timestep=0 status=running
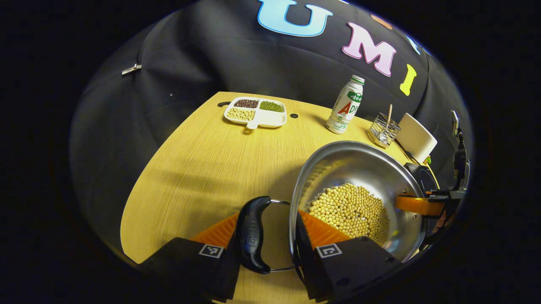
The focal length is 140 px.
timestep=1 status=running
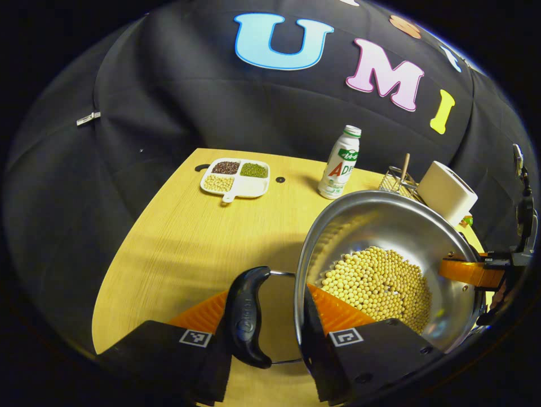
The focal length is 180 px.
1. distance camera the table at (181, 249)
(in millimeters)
roughly 271 mm
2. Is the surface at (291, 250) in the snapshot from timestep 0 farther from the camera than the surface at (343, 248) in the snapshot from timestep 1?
no
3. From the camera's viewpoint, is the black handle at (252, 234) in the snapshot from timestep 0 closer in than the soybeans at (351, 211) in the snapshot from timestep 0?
yes
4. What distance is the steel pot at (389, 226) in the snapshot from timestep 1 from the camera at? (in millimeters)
roughly 210 mm
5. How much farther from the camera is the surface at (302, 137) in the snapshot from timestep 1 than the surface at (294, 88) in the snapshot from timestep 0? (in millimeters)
94 mm
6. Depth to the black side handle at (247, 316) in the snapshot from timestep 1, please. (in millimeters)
roughly 83 mm
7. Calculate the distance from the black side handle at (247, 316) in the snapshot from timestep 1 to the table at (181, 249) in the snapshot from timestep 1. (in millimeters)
roughly 234 mm
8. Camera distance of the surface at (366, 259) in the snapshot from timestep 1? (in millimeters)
roughly 200 mm
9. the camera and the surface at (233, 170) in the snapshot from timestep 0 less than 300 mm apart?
yes
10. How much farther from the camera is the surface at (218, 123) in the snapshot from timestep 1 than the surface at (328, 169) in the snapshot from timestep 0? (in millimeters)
341 mm
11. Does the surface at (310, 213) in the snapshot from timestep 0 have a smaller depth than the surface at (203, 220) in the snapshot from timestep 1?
yes
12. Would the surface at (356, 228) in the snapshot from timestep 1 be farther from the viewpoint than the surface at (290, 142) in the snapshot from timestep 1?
no
